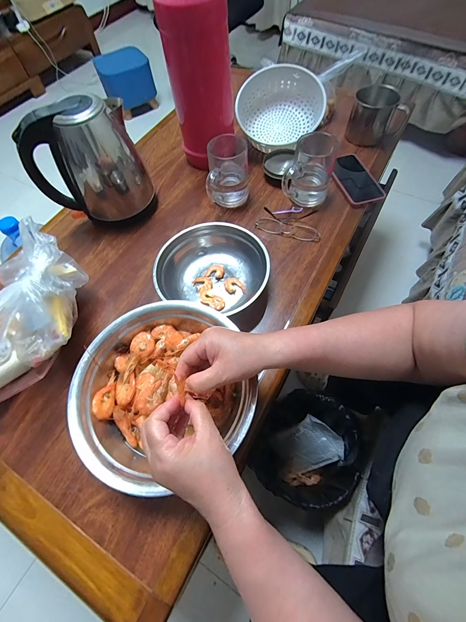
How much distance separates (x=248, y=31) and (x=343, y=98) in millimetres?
1908

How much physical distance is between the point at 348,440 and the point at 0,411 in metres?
0.689

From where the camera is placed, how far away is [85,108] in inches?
18.64

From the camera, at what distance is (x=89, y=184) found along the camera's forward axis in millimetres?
552

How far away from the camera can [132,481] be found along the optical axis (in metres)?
0.337

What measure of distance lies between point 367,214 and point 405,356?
670 mm

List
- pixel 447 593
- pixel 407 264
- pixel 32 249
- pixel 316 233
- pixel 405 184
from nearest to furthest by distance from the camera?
pixel 447 593, pixel 32 249, pixel 316 233, pixel 407 264, pixel 405 184

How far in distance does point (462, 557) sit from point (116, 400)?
403 millimetres

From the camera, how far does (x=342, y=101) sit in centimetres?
76.1

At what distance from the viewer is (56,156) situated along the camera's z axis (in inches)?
20.00

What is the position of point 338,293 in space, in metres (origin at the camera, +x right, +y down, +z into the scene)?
(0.265, -0.045, 0.699)

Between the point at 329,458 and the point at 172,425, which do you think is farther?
the point at 329,458

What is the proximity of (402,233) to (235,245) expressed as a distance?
37.00 inches

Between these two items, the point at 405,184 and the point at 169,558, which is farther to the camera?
the point at 405,184

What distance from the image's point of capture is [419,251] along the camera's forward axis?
43.64 inches

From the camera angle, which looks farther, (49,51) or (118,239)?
(49,51)

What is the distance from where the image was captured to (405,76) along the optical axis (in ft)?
4.075

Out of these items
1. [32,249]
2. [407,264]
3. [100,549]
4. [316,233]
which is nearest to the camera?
[100,549]

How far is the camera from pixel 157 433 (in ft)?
0.894

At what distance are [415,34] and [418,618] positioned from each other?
73.25 inches

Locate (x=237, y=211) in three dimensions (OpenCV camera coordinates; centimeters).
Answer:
(1.1, -22.2, 62.5)

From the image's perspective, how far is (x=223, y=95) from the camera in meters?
0.610

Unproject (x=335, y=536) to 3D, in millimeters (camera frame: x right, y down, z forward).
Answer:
(218, 479, 596)
